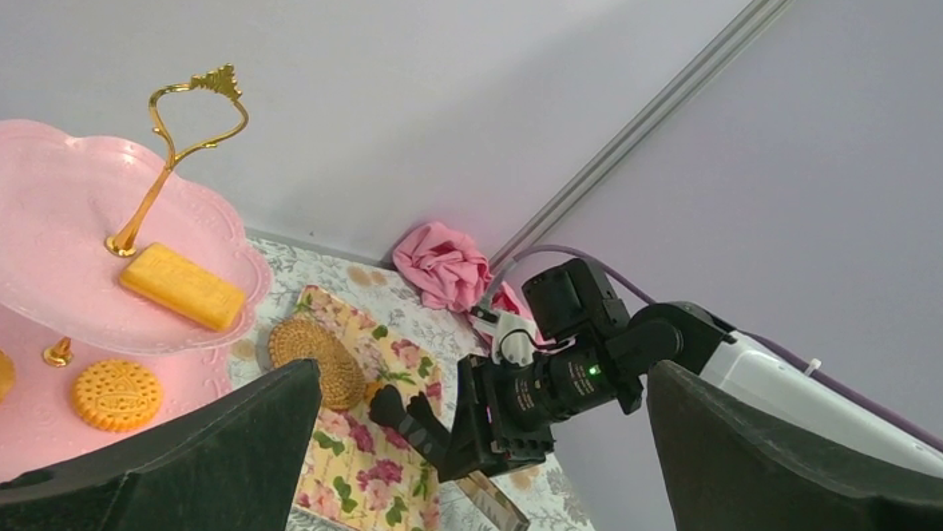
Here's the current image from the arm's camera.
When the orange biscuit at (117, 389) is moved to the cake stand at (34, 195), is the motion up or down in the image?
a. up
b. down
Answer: a. up
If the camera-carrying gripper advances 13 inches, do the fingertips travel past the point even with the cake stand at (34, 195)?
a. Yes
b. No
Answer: a. Yes
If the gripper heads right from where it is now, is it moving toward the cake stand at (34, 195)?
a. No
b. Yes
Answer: a. No
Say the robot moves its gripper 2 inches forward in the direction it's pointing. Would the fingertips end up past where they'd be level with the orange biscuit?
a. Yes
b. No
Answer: b. No
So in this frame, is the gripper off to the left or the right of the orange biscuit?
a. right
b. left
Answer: a. right
